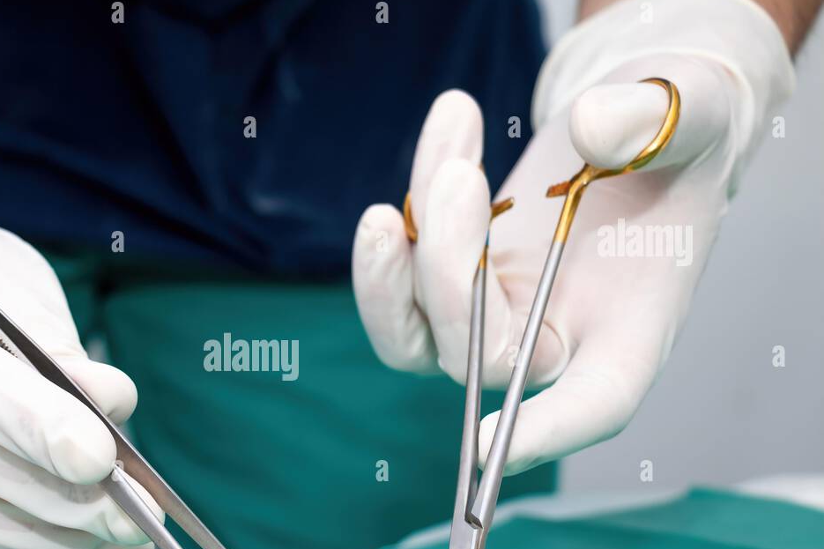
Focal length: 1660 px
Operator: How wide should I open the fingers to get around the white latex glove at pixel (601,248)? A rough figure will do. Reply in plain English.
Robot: My estimate is 96 mm.
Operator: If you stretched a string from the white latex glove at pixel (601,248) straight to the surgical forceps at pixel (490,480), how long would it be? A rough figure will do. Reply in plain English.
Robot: I get 117 mm.
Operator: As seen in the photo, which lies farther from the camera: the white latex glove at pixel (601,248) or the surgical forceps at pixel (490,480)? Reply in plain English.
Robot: That's the white latex glove.
